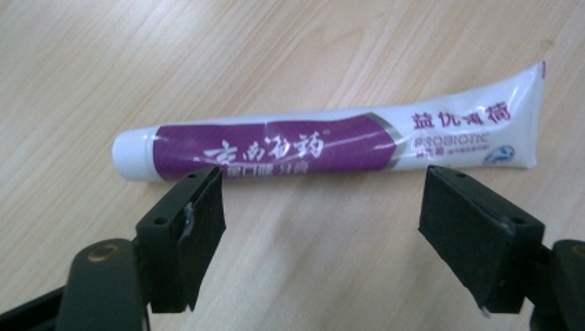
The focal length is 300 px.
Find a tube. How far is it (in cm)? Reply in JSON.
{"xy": [472, 127], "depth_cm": 12.3}
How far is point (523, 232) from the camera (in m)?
0.063
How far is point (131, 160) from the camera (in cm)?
14.4
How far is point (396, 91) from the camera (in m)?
0.159
